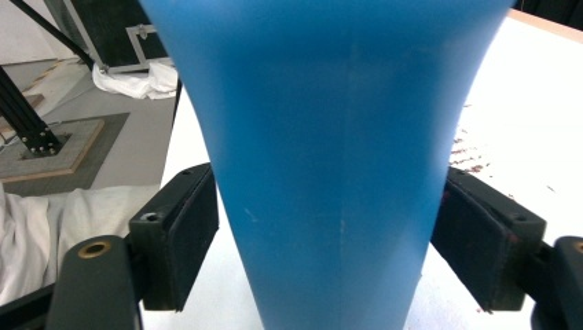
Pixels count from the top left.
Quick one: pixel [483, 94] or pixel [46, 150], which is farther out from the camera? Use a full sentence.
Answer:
Comparing how far pixel [46, 150] and pixel [483, 94] are from the camera, the farther is pixel [46, 150].
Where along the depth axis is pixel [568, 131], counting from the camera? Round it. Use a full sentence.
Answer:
Pixel [568, 131] sits 25 centimetres from the camera.
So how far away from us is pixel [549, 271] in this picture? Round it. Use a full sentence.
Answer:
From the viewpoint of this photo, pixel [549, 271] is 6 centimetres away.
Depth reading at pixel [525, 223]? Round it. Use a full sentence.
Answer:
The z-distance from the camera to pixel [525, 223] is 6 centimetres.
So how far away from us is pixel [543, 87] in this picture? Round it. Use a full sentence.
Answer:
The z-distance from the camera to pixel [543, 87] is 30 centimetres.
